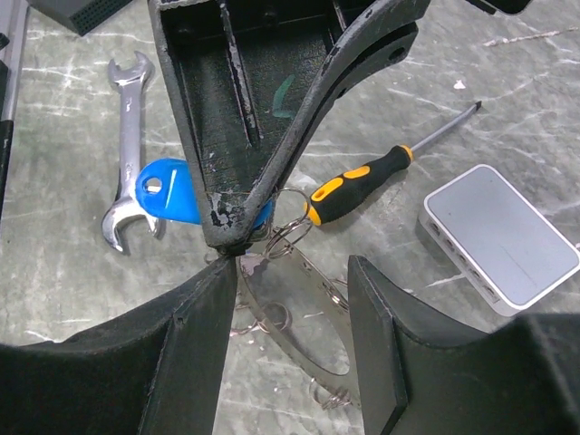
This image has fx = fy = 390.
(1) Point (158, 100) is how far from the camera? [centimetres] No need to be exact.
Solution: 40
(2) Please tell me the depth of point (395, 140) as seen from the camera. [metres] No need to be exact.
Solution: 0.35
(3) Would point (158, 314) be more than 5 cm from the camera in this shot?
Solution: yes
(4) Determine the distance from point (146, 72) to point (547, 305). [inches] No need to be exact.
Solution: 16
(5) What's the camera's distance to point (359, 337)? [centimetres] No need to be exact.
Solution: 11
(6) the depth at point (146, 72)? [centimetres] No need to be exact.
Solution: 41
